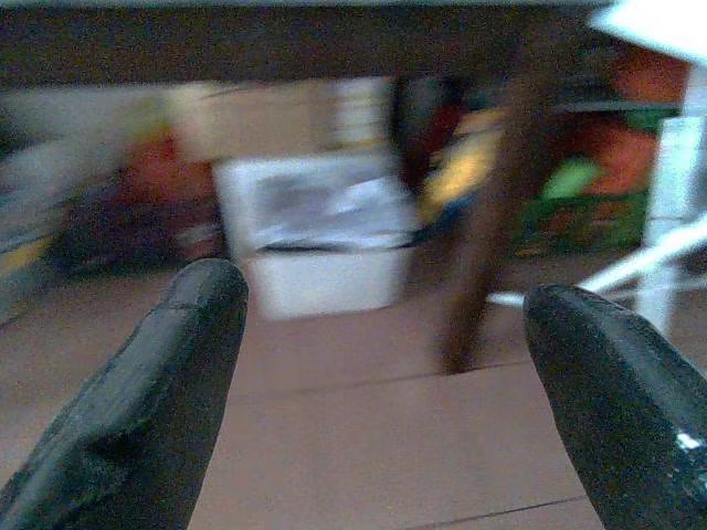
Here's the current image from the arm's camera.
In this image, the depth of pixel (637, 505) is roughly 65 mm.
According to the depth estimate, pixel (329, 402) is 876 mm from the camera.
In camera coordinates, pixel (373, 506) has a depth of 739 mm.
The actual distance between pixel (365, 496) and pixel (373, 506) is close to 21 mm.
